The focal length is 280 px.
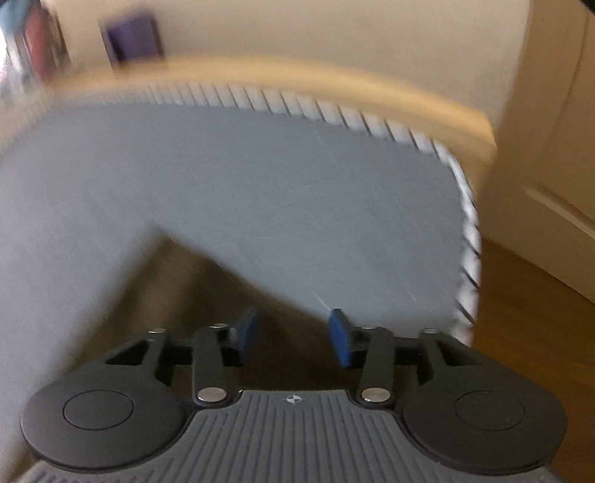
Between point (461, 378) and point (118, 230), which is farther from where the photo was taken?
point (118, 230)

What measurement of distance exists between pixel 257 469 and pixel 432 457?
3.2cm

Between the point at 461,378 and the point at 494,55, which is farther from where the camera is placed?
the point at 494,55

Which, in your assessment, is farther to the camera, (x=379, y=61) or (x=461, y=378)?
(x=379, y=61)

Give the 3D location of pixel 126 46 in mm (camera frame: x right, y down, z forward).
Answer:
(-619, -751, 660)

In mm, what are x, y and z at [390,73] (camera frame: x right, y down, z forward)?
(234, -442, 559)

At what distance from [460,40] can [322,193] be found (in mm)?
586

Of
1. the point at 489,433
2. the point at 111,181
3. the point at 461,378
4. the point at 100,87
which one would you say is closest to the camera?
the point at 489,433

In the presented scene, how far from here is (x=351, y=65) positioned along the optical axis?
0.59m

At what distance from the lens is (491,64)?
40.4cm

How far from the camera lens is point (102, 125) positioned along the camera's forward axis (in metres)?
0.33

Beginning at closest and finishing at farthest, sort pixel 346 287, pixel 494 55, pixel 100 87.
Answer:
pixel 346 287, pixel 494 55, pixel 100 87

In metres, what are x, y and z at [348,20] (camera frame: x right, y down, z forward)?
(0.126, -0.557, 0.488)

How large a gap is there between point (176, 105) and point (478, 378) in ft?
1.36

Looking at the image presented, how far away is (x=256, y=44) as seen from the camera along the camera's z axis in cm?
63.3

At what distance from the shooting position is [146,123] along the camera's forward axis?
11.86 inches

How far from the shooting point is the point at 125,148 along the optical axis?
271 mm

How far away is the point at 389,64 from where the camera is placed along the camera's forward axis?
540 mm

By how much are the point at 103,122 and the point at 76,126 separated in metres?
0.09

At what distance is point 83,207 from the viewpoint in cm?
21.7

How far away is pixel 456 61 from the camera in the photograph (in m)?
0.45

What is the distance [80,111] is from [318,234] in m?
0.58

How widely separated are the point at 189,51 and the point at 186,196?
2.823 ft
